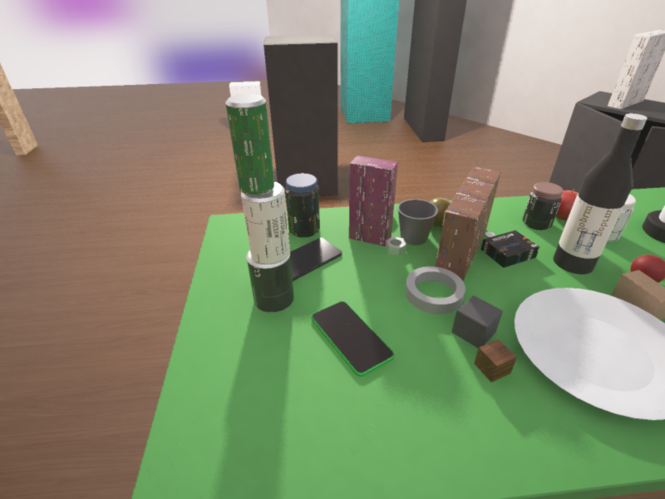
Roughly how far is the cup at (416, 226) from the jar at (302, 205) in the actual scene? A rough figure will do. Around 10 inches.
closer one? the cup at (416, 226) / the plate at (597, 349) Going with the plate.
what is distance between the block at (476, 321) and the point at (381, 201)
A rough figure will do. 12 inches
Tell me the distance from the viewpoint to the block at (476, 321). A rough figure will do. Its depth is about 25 inches.
